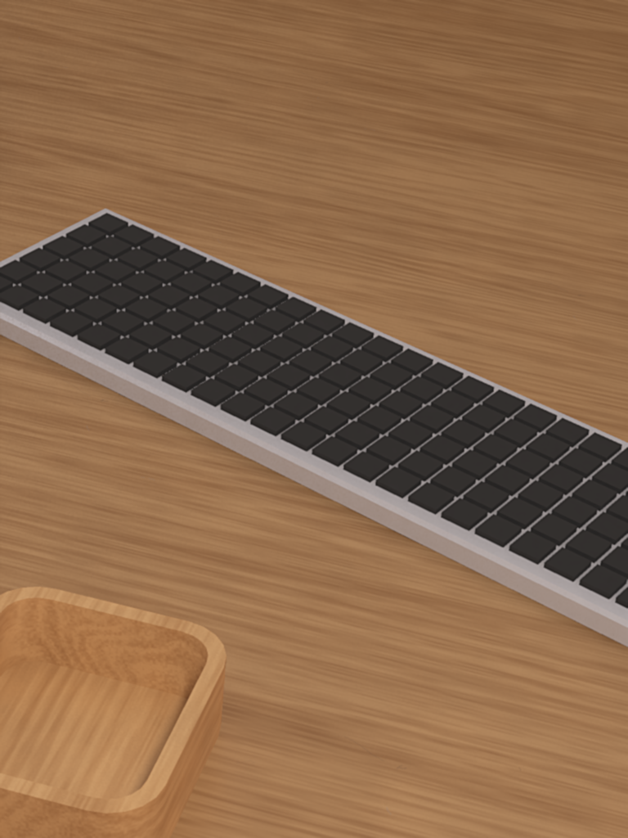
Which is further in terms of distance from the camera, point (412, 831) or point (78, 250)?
point (78, 250)

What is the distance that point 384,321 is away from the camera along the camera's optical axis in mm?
1208

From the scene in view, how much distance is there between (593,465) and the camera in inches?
42.35

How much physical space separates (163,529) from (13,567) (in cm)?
7.6

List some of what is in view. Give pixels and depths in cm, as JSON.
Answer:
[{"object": "keyboard", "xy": [335, 409], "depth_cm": 110.0}]

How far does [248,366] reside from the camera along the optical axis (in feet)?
3.691

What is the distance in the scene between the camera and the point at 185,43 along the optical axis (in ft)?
4.899

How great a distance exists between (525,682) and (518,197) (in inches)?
18.15

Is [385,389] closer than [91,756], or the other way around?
[91,756]

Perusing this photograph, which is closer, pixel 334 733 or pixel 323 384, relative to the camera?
pixel 334 733

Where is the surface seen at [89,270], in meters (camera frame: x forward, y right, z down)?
(1.196, -0.122, -0.081)

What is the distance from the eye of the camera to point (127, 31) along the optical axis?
1502mm

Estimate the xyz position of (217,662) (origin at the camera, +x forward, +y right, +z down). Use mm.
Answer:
(895, -39, 99)

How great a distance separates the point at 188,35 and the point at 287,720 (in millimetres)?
703

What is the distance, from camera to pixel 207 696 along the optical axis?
2.878 feet

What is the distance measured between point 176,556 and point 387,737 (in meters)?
0.150

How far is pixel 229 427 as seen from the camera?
1083 mm

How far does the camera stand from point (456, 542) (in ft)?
3.350
